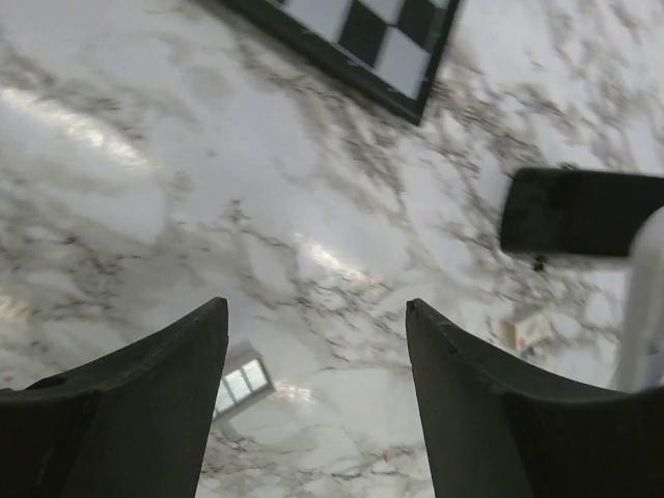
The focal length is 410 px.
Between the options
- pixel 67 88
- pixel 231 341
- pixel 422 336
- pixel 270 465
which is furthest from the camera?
pixel 270 465

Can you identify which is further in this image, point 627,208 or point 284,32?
point 627,208

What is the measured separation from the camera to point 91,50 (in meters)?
0.210

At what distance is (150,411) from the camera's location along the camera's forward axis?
0.086 meters

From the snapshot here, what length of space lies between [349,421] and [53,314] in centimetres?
22.3

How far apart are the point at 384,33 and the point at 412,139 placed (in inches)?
3.22

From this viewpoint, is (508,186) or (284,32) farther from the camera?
(508,186)

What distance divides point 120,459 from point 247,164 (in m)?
0.209

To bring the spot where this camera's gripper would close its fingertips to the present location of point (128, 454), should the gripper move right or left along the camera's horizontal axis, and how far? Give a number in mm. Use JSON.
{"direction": "left", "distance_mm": 33}

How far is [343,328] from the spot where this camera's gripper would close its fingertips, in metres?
0.170

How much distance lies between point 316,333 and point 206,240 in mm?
107

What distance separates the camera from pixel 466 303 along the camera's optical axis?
15.03 inches

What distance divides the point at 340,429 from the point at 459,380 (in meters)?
0.266

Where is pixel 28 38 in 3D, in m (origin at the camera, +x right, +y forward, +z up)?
(-0.149, 0.196, 0.105)

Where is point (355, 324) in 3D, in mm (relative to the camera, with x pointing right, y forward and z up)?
(16, 319, -55)

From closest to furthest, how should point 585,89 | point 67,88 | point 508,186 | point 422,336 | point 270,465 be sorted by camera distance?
1. point 422,336
2. point 67,88
3. point 270,465
4. point 508,186
5. point 585,89

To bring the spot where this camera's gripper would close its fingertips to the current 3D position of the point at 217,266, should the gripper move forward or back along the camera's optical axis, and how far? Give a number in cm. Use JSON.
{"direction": "forward", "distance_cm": 10.9}

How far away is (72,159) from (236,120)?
0.304ft

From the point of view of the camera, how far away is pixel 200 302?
25.6cm

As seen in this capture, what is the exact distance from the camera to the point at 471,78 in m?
0.348

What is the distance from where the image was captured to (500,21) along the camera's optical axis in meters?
0.357

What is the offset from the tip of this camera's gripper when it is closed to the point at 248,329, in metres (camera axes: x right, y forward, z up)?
(-0.052, 0.125, -0.032)

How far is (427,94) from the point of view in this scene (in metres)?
0.299

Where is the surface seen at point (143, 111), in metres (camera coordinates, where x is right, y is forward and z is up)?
(-0.107, 0.225, 0.080)

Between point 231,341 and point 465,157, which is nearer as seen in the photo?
point 231,341

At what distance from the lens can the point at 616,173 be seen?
0.322 m

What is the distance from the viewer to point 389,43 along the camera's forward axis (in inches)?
10.88
